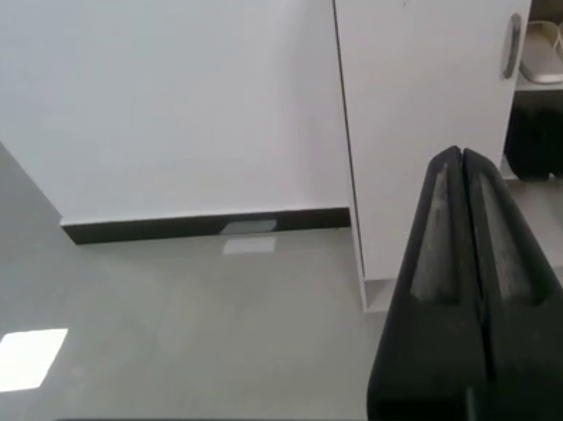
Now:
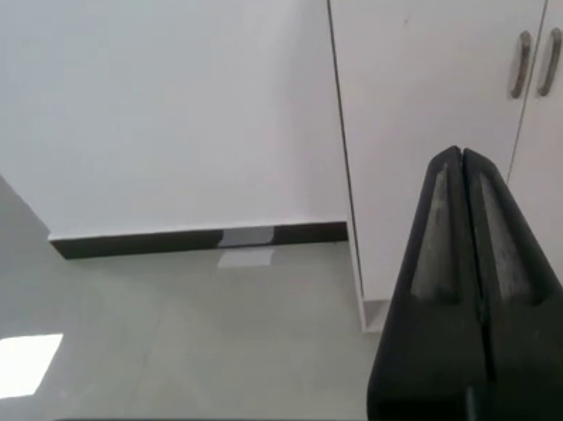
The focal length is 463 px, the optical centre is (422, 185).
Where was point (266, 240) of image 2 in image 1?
[270, 227]
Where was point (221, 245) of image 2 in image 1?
[225, 231]
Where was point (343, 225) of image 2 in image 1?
[345, 211]
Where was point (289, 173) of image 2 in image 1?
[292, 160]
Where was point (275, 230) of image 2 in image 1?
[278, 217]
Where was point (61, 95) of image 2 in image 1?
[73, 83]
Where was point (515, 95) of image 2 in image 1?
[507, 75]
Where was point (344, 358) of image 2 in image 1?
[346, 338]
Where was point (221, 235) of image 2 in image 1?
[225, 221]
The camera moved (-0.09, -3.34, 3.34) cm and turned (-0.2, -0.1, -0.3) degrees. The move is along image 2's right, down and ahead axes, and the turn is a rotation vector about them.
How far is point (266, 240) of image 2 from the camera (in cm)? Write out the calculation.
Match in image 1: (270, 227)
Lens distortion: small
Without the rotation = (270, 227) rotated by (0.2, 0.1, 0.3) degrees = (271, 225)
Parallax in y = 225 − 240 = -15 px
Pixels from centre = 225 − 185 = 40 px
Depth = (focal length × move down − pixels from centre × move ahead) / parallax = (463 × (-3.34) − 40 × 3.34) / (-15) = (-1546.42 − 133.6) / (-15) = -1680.02 / (-15) = 112.0 cm
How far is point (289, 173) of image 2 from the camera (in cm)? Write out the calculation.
Match in image 1: (292, 160)
Lens distortion: small
Without the rotation = (292, 160) rotated by (0.2, 0.1, 0.3) degrees = (293, 158)
Parallax in y = 158 − 173 = -15 px
Pixels from centre = 158 − 185 = -27 px
Depth = (focal length × move down − pixels from centre × move ahead) / parallax = (463 × (-3.34) − (-27) × 3.34) / (-15) = (-1546.42 − (-90.18)) / (-15) = -1456.24 / (-15) = 97.1 cm
